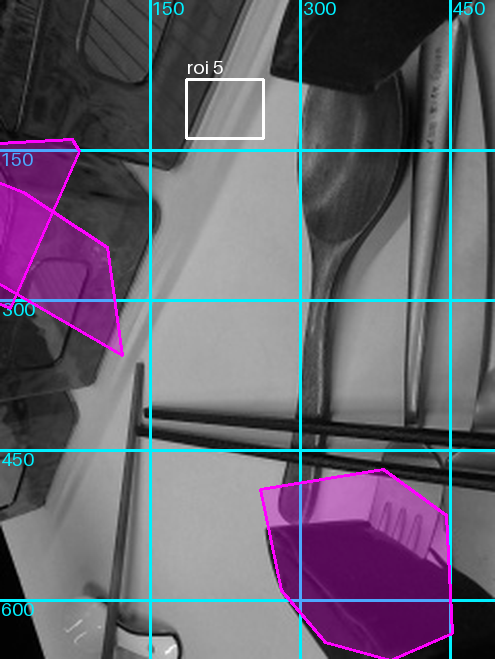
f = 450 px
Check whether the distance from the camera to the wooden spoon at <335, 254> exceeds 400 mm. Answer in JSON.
{"value": false}
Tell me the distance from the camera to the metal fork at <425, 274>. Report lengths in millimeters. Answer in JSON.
{"value_mm": 142}
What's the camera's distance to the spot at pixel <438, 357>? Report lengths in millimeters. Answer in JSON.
{"value_mm": 145}
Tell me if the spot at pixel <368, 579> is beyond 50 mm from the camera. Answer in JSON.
{"value": true}
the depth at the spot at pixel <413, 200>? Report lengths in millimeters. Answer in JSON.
{"value_mm": 144}
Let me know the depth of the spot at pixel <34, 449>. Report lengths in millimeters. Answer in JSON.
{"value_mm": 338}
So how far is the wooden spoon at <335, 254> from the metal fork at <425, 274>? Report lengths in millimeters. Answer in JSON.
{"value_mm": 32}
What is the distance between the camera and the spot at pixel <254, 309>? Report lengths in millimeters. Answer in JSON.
{"value_mm": 202}
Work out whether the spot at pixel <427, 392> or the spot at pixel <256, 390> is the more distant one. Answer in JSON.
{"value": "spot at pixel <256, 390>"}
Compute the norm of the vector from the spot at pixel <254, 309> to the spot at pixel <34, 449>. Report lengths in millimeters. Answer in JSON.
{"value_mm": 238}
